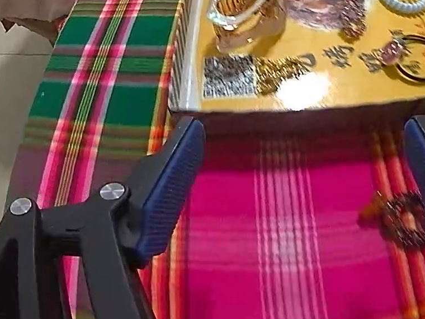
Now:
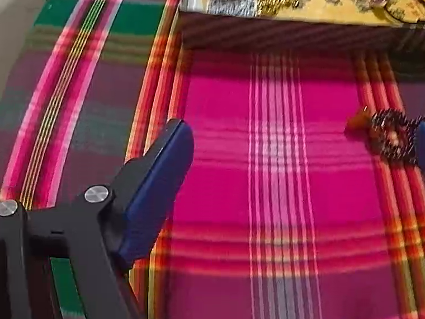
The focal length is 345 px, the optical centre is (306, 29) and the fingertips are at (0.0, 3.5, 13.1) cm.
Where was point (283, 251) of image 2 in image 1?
out of view
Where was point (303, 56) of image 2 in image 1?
[310, 137]
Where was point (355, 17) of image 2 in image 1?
[365, 82]
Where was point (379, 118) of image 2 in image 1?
[395, 203]
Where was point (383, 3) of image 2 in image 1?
[395, 60]
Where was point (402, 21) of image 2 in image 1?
[417, 79]
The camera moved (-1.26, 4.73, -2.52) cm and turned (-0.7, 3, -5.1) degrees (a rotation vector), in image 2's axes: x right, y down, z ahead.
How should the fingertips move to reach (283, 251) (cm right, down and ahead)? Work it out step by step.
In image 1: out of view, so can't triangulate
Estimated depth ≈ 14.4 cm
Right of the camera ≈ -1.1 cm
Down from the camera ≈ 10.9 cm
Offset = (right, down, depth) − fingertips = (-1.1, 10.9, 14.4) − (0.0, 3.5, 13.1) = (-1.1, 7.4, 1.3) cm
Is that point where the fingertips would close? no
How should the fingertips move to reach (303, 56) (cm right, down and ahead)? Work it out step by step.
In image 1: (310, 137)
Lens distortion: small
Corrected for the turn = (310, 137) rotated by (0.7, -3, 5.1) degrees = (283, 132)
Parallax in y = 132 − 56 = 76 px
Pixels from centre = 132 − 29 = 103 px
Depth = (focal length × move down − pixels from centre × move ahead) / parallax = (345 × 4.73 − 103 × (-2.52)) / 76 = (1631.85 − (-259.56)) / 76 = 1891.41 / 76 = 24.9 cm
Right of the camera = (x − centre x) × depth / focal length = (303 − 306) × 24.9 / 345 = -0.2 cm
Down from the camera = (y − centre y) × depth / focal length = (56 − 29) × 24.9 / 345 = 1.9 cm
Offset = (right, down, depth) − fingertips = (-0.2, 1.9, 24.9) − (0.0, 3.5, 13.1) = (-0.2, -1.6, 11.8) cm
Is that point where the fingertips would close? no
